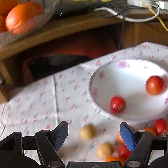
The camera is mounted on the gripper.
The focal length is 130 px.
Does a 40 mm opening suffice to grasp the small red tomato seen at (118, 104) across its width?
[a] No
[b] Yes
[b] Yes
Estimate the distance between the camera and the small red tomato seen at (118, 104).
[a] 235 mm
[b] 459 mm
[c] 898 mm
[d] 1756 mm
[a] 235 mm
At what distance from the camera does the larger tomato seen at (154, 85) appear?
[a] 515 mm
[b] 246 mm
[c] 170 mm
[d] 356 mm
[b] 246 mm
